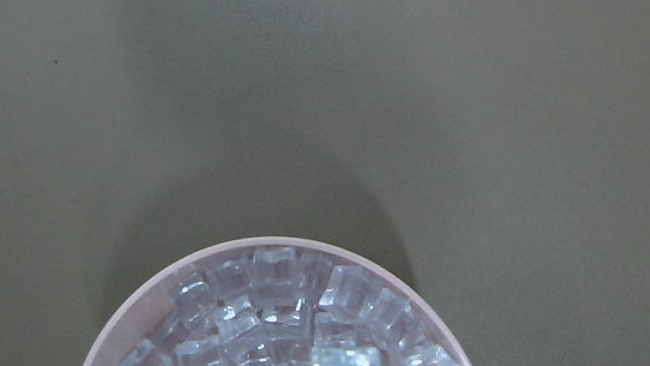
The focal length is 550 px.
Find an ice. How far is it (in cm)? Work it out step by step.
Position in the image: (350, 295)
Edge pixels: (330, 282), (373, 303)
Span in pixels = √((373 - 330)² + (303 - 282)²) = 48 px
Actual span ≈ 2.4 cm
Depth = focal length × actual span / span in pixels = 550 × 2.4 / 48 = 27.5 cm
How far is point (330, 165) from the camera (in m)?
0.363
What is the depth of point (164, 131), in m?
0.375
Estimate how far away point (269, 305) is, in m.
0.293
